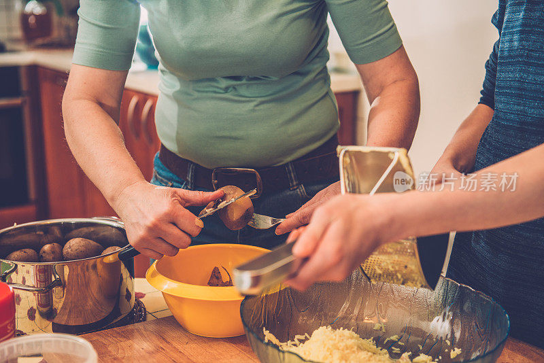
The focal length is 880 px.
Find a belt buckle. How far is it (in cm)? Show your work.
Position in the image: (238, 172)
Endpoints: (211, 173), (262, 182)
Apparent span = sqrt((262 - 211)^2 + (182 - 173)^2) = 52 px
True span: about 8.6 cm
Depth = focal length * true span / apparent span = 880 * 8.6 / 52 = 145.5 cm
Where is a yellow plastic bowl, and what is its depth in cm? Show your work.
Position in the image: (196, 289)
Endpoints: (182, 250), (228, 336)
Apparent span = sqrt((228 - 182)^2 + (336 - 250)^2) = 98 px
True span: about 14.0 cm
Depth = focal length * true span / apparent span = 880 * 14.0 / 98 = 125.7 cm
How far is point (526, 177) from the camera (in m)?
1.042
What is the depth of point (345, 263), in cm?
100.1
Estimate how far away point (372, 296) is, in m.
1.283
